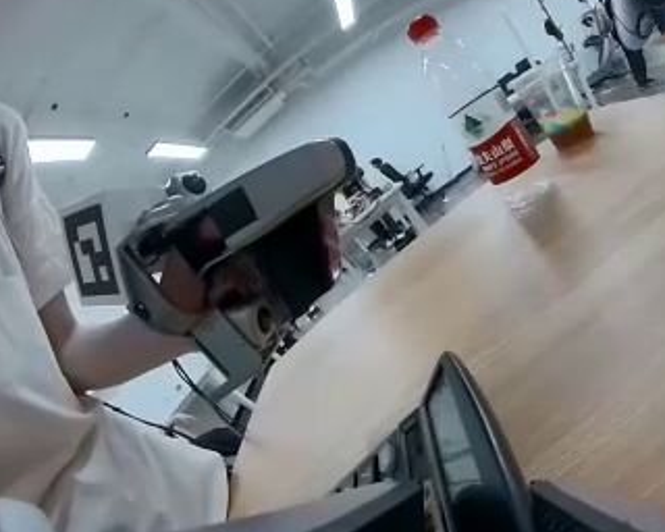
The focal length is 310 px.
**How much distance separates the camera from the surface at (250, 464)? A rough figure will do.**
36 cm

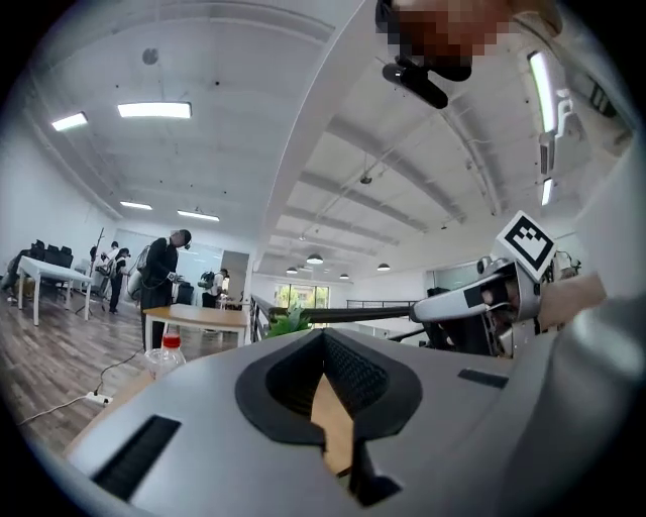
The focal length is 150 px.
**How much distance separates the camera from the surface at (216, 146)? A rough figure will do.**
241 cm

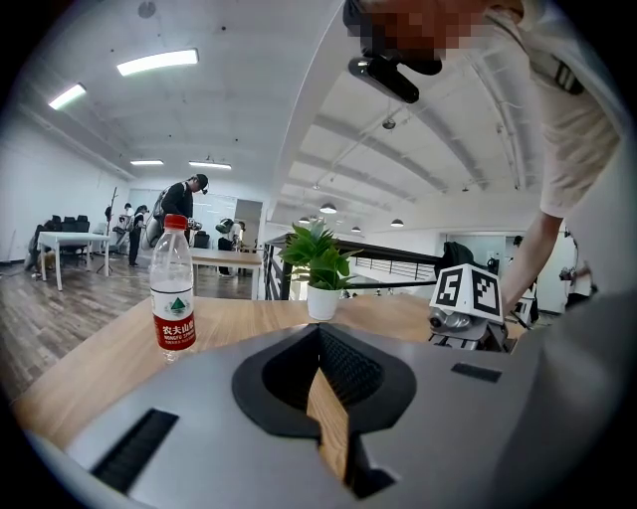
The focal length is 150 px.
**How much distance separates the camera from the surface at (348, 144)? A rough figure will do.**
345 cm

